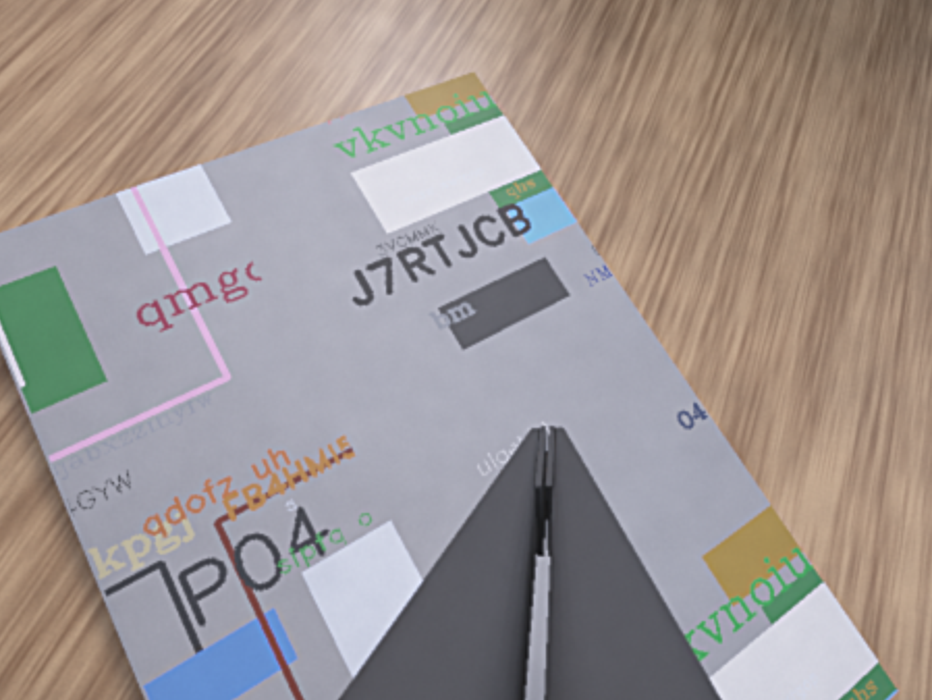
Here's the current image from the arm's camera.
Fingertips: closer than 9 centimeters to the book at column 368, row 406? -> Yes.
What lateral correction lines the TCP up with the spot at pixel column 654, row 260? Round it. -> 4 centimeters to the right, more or less.
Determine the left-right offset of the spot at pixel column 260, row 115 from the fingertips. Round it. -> Should be 11 centimeters to the left.
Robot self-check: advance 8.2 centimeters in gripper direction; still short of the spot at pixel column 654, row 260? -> Yes.
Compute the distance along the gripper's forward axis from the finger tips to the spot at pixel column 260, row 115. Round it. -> 12 centimeters forward.
